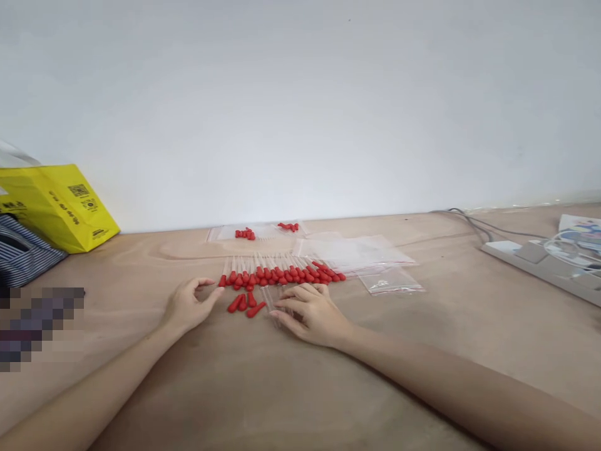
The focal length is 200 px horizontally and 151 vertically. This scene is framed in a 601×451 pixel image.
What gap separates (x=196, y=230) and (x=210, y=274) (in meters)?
0.270

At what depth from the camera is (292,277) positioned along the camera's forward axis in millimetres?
392

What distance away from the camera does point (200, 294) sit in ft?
1.183

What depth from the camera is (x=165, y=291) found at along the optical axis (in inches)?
14.14

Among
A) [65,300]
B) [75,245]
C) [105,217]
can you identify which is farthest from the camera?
[105,217]

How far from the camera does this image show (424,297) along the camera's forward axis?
387 millimetres

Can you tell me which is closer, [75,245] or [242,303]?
[242,303]

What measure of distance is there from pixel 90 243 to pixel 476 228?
1136mm

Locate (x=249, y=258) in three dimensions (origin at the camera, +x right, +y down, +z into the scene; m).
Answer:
(-0.125, 0.107, 0.465)

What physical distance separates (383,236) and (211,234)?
50.1cm

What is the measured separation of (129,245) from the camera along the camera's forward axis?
1.672ft

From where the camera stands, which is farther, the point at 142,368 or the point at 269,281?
the point at 269,281

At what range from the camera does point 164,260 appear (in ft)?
1.493

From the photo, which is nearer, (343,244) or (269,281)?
(269,281)

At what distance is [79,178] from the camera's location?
456mm

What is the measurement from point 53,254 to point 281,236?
1.936ft

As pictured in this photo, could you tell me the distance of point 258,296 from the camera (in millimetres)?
357

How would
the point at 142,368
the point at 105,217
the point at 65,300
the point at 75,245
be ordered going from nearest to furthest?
the point at 142,368
the point at 65,300
the point at 75,245
the point at 105,217

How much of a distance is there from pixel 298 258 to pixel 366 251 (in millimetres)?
173

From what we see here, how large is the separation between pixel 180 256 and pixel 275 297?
0.294 metres

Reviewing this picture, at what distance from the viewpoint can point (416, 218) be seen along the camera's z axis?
74.4 cm

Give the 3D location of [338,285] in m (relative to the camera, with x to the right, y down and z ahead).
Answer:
(0.073, 0.159, 0.405)

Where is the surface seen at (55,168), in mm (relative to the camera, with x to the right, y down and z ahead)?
(-615, -192, 415)
